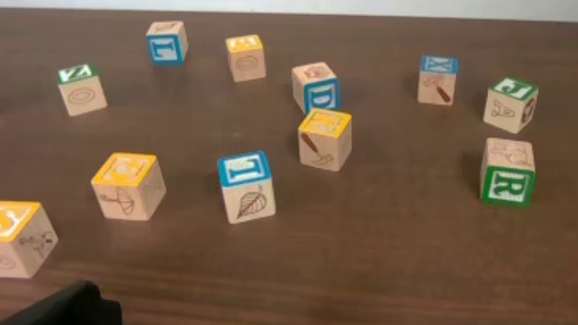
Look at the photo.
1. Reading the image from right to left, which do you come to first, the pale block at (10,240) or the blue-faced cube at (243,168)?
the blue-faced cube
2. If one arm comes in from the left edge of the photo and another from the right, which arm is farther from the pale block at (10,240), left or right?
right
